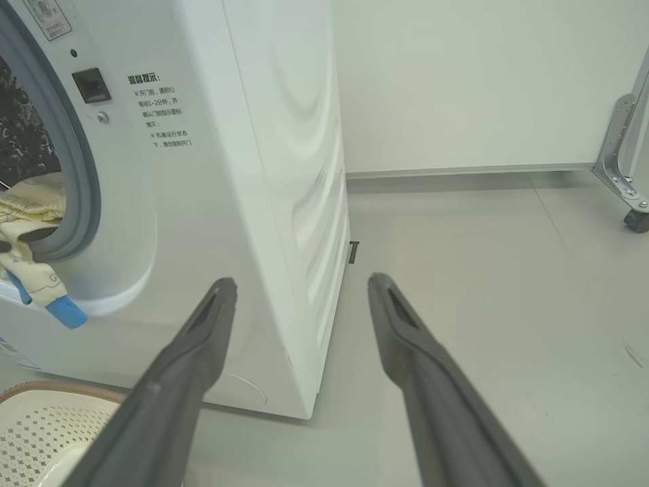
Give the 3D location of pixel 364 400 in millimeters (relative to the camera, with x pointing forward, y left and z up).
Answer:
(505, -61, -235)

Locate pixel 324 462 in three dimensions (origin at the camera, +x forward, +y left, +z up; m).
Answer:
(0.442, 0.000, -0.292)

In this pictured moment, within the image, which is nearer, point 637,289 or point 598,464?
point 598,464

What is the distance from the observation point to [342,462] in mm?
440

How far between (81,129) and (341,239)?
475mm

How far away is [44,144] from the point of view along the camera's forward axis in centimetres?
51.1

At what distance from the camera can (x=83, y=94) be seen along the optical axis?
0.228 metres

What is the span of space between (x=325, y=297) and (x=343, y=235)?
18.3cm

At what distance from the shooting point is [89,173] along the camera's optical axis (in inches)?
10.90

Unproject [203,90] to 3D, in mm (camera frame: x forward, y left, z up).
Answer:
(198, 73, 93)

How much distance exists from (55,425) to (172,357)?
572 millimetres

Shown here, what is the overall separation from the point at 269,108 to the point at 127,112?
0.115m

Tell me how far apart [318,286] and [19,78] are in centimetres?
38.5

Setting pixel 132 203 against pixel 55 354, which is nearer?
pixel 132 203

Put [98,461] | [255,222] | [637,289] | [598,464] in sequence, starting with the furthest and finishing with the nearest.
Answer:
[637,289]
[598,464]
[255,222]
[98,461]

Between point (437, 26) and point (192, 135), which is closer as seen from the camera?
point (192, 135)

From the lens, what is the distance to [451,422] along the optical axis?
6.4 cm

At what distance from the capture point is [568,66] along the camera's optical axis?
0.679 meters

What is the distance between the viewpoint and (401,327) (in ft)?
0.286

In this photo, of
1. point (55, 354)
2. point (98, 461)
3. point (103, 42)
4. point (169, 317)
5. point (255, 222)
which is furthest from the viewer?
point (55, 354)

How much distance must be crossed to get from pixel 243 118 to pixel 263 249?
0.107 meters

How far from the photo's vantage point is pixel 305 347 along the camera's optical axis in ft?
1.378

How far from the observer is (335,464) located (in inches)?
17.31
